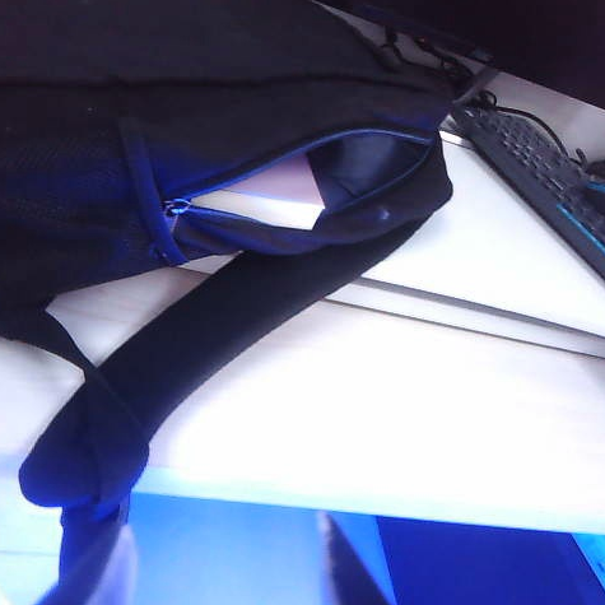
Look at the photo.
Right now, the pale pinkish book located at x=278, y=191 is 27.9 centimetres from the gripper tips.
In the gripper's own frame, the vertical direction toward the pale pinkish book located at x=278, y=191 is down.
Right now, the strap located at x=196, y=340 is 25.3 centimetres from the gripper tips.
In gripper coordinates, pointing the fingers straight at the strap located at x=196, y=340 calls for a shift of 4.4 centimetres to the left and 10.7 centimetres down.
